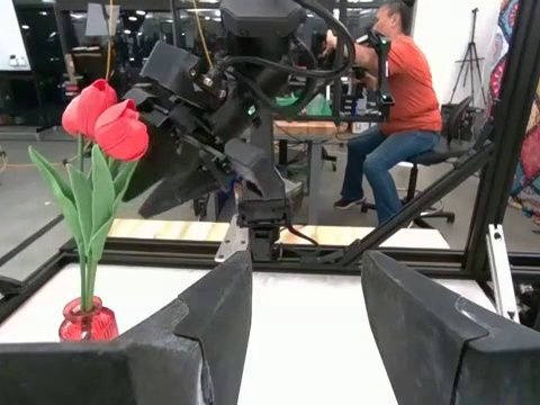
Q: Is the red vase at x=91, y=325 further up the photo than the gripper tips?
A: No.
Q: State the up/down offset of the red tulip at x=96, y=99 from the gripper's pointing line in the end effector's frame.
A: Viewed through the wrist-mounted camera, the red tulip at x=96, y=99 is displaced vertically from the gripper's boresight by 3.7 cm up.
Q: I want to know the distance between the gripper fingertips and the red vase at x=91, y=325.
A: The separation between the fingertips and the red vase at x=91, y=325 measures 31.6 cm.
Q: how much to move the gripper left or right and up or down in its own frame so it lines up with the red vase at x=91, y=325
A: The alignment correction needed for the red vase at x=91, y=325 in the gripper's frame is 18.6 cm left and 17.1 cm down.
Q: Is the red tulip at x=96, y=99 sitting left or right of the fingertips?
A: The lateral correction needed for the red tulip at x=96, y=99 is to the left.
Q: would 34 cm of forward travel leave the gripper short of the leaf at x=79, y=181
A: No.
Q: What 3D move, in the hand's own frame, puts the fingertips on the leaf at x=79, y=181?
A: In the end effector's own frame, reaching the leaf at x=79, y=181 takes a move of 17.5 cm left, 3.0 cm down and 19.7 cm forward.
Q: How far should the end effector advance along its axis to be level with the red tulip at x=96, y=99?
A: In the gripper's forward direction, the gap from the tips to the red tulip at x=96, y=99 measures 20.3 cm.
